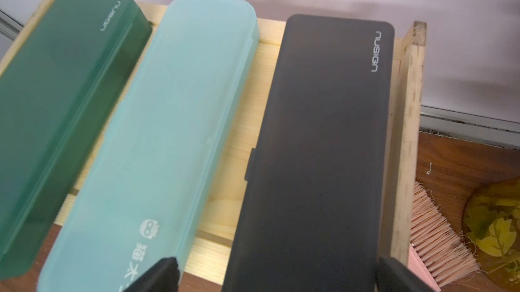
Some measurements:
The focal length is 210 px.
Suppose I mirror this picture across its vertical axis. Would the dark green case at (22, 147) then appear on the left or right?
right
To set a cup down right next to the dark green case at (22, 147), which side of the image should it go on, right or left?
left
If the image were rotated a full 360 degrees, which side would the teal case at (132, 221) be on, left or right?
left
